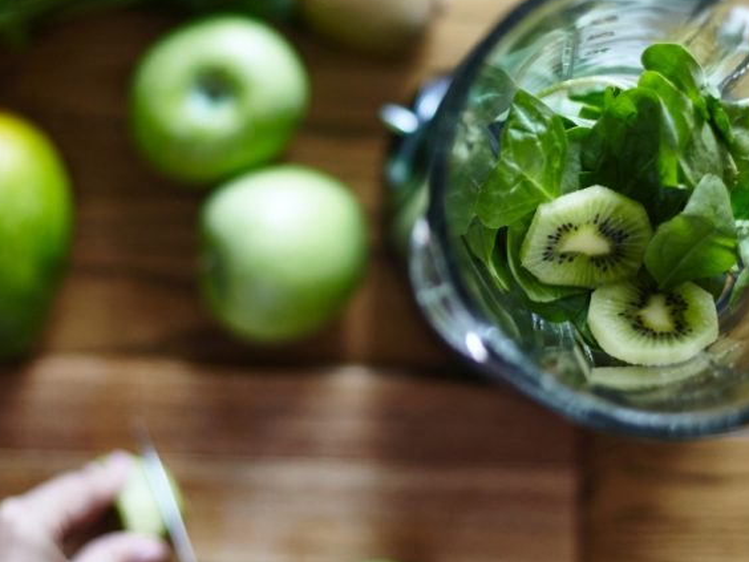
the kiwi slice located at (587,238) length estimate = 43 millimeters
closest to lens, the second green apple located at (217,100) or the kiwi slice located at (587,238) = the kiwi slice
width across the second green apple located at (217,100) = 78 millimeters
